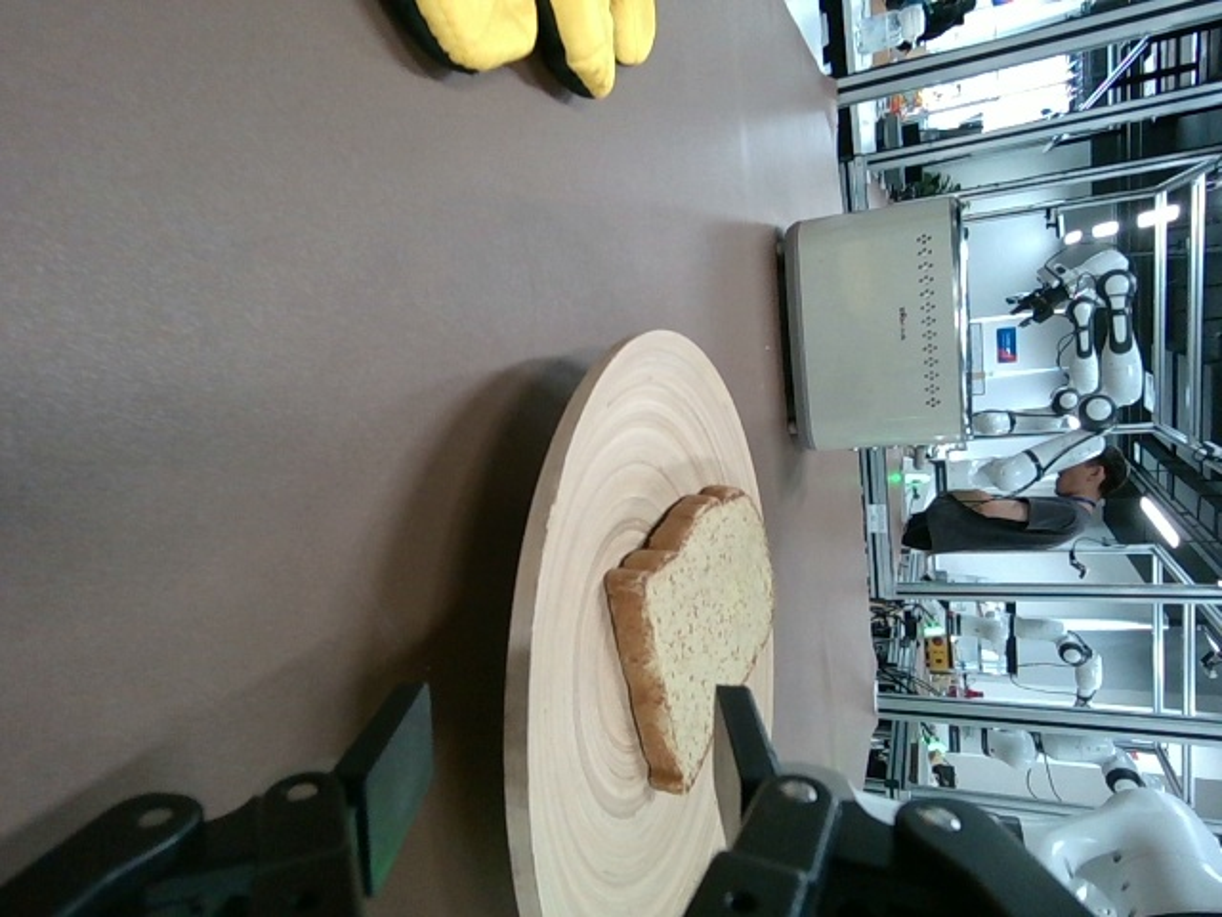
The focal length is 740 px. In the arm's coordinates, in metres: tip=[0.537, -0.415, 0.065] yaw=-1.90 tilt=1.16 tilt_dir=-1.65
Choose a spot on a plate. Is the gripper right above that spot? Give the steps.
Plate: pixel (590, 554)
Going straight down, the gripper lands at: (332, 724)
Offset right in the picture ~ 0.118 m
Offset up in the picture ~ 0.045 m
Picture right, in the arm's axes = (cos(yaw), sin(yaw)) = (cos(-1.90), sin(-1.90)) = (-0.323, -0.946)
Picture up, in the arm's axes = (-sin(yaw), cos(yaw)) = (0.946, -0.323)
Move = offset right * picture right + offset up * picture up = 0.118 * (-0.323, -0.946) + 0.045 * (0.946, -0.323) = (0.004, -0.126) m
New position = tip + move = (0.537, -0.415) + (0.004, -0.126) = (0.541, -0.541) m
Distance to move = sqrt(0.004**2 + (-0.126)**2) = 0.126 m
Lined up (within 0.02 m)? 0.126 >= 0.02, so no
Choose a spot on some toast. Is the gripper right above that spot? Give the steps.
Toast: pixel (699, 612)
Going straight down, the gripper lands at: (332, 724)
Offset right in the picture ~ 0.201 m
Offset up in the picture ~ 0.018 m
Picture right, in the arm's axes = (cos(yaw), sin(yaw)) = (cos(-1.90), sin(-1.90)) = (-0.323, -0.946)
Picture up, in the arm's axes = (-sin(yaw), cos(yaw)) = (0.946, -0.323)
Move = offset right * picture right + offset up * picture up = 0.201 * (-0.323, -0.946) + 0.018 * (0.946, -0.323) = (-0.048, -0.196) m
New position = tip + move = (0.537, -0.415) + (-0.048, -0.196) = (0.489, -0.611) m
Distance to move = sqrt((-0.048)**2 + (-0.196)**2) = 0.202 m
Lined up (within 0.02 m)? 0.202 >= 0.02, so no
